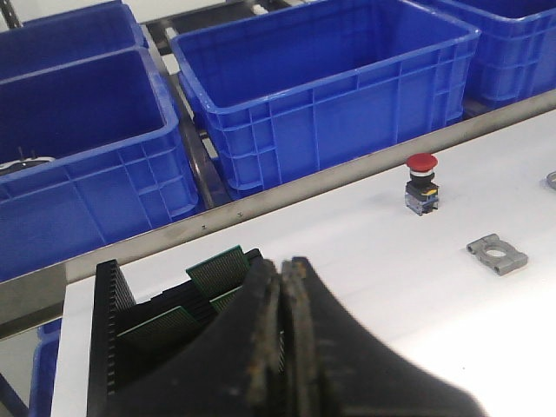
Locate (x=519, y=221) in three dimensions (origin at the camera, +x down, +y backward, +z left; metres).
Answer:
(0.041, -0.539, -0.302)

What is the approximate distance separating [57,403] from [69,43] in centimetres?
83.1

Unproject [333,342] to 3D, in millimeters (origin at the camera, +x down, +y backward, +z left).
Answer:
(27, -76, -10)

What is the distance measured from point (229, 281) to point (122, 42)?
78.6 centimetres

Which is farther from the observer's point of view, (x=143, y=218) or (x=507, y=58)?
(x=507, y=58)

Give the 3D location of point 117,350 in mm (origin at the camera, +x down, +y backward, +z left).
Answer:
(137, -364, 137)

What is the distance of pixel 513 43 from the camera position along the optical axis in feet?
2.207

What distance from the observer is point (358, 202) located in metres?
0.636

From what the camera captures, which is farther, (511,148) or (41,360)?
(41,360)

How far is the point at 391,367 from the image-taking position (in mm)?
67

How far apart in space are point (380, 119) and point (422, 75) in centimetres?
8.6

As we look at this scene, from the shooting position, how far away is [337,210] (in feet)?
2.063

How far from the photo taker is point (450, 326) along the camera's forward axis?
1.407 feet

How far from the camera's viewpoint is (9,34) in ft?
3.122

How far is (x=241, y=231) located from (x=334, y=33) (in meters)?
0.489

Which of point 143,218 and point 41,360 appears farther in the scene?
point 41,360

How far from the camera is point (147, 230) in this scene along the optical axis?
617mm

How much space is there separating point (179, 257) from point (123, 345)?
0.733 feet

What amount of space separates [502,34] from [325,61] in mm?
346

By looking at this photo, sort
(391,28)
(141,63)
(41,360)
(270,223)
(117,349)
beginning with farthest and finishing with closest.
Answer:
(41,360) > (391,28) > (141,63) > (270,223) > (117,349)

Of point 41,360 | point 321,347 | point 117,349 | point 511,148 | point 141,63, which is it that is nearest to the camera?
point 321,347

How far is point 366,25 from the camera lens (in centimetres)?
89.5

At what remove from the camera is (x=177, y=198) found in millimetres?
604
